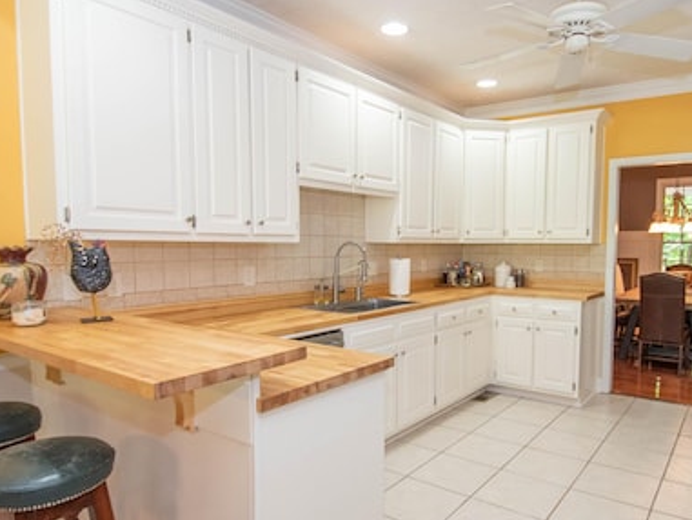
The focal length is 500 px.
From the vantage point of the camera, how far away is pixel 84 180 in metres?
2.12

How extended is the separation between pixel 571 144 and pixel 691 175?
14.5 feet

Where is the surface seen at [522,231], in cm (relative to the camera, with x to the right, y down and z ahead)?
(161, -25, 440)

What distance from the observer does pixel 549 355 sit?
12.7 feet

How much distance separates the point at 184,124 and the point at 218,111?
0.67 ft

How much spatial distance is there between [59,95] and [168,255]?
3.08 ft

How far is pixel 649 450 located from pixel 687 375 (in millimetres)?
2213

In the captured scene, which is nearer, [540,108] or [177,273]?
[177,273]

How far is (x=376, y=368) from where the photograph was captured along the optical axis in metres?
1.71

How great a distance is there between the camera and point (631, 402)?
394 centimetres

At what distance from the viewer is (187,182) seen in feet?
7.97

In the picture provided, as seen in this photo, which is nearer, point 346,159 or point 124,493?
point 124,493

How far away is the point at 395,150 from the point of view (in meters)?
3.67

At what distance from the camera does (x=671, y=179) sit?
7.19 metres

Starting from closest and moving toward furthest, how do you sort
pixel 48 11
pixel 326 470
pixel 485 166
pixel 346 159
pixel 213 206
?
pixel 326 470 → pixel 48 11 → pixel 213 206 → pixel 346 159 → pixel 485 166

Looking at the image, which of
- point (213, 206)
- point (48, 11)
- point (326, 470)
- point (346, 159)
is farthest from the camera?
point (346, 159)

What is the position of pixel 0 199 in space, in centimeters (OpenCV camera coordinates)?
(-139, -25, 224)

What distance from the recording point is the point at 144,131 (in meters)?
2.28

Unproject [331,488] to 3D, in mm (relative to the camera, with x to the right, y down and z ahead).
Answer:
(-38, 732, 1617)

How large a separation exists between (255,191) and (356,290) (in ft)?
4.31

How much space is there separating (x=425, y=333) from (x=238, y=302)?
51.3 inches

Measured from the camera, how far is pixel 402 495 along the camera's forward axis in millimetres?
2639
